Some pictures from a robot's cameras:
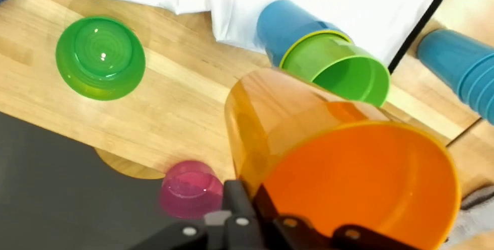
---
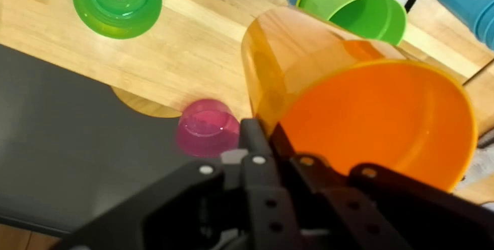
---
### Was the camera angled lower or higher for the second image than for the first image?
lower

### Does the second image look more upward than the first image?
no

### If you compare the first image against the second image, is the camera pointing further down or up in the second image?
down

